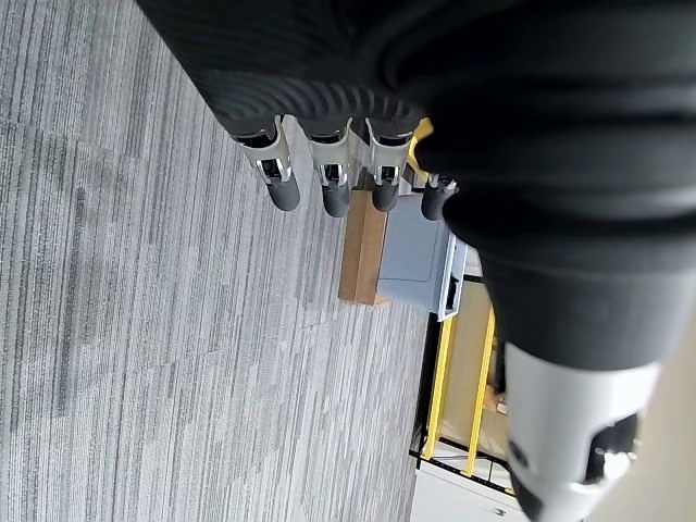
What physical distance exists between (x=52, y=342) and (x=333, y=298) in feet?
2.533

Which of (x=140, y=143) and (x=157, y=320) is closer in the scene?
(x=140, y=143)

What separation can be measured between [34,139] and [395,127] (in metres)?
0.534

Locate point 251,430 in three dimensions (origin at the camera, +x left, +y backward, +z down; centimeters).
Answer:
(27.6, -90.9, 39.9)

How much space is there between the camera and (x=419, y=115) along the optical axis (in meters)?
0.109

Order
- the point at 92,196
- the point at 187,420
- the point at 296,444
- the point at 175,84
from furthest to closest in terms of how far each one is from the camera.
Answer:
the point at 296,444 > the point at 187,420 > the point at 175,84 > the point at 92,196

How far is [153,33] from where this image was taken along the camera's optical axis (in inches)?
20.71

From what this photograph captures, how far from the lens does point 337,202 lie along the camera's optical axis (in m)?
0.182

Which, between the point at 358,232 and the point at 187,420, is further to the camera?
the point at 358,232

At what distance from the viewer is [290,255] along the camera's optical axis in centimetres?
92.9

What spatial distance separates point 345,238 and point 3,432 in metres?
0.913

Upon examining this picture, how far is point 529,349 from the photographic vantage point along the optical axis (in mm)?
61

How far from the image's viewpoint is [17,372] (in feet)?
1.499

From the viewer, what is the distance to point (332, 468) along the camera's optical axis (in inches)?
54.63

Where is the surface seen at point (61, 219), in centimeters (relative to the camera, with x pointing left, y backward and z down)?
(40.7, -47.1, -8.5)

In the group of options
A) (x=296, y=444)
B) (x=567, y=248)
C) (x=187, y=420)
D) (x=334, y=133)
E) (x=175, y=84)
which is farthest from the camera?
(x=296, y=444)

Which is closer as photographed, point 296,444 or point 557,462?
point 557,462

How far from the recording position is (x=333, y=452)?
1.375 m

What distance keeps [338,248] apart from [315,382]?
46.2 cm

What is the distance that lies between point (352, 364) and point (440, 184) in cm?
130.4

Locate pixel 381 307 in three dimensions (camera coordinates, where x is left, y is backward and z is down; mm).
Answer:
(-119, -1584, 125)

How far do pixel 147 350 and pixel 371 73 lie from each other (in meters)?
0.689

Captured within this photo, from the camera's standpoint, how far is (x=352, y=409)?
4.847ft
